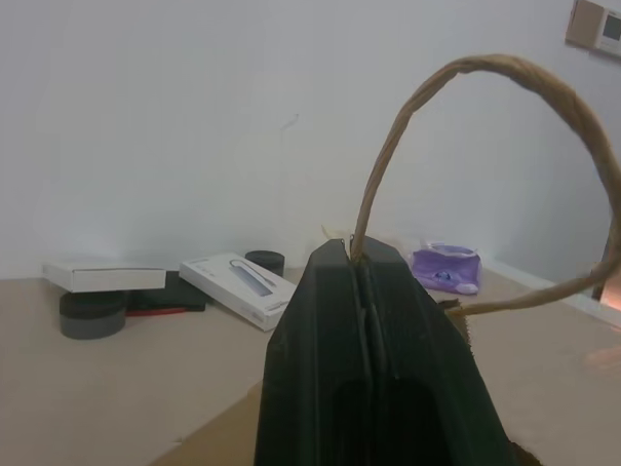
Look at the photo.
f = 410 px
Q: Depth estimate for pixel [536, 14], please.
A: 791 millimeters
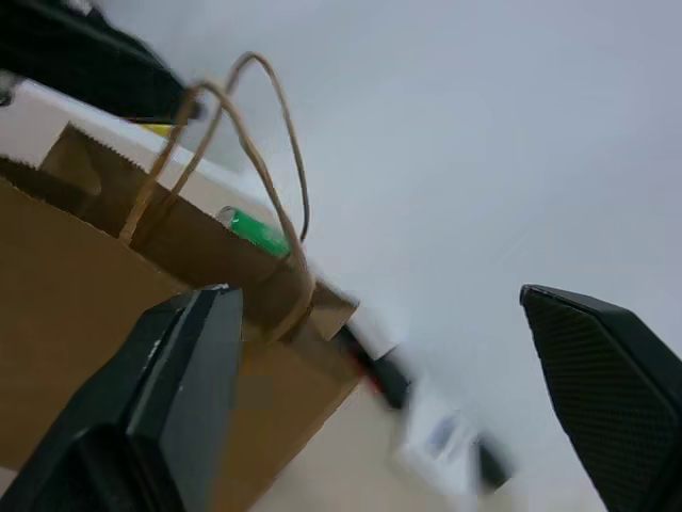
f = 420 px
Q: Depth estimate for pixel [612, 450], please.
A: 71 millimeters
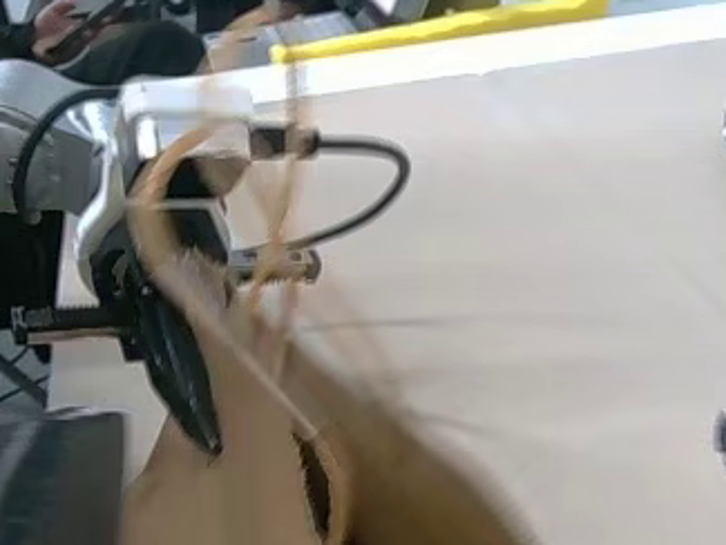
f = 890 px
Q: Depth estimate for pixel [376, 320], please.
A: 491 millimeters
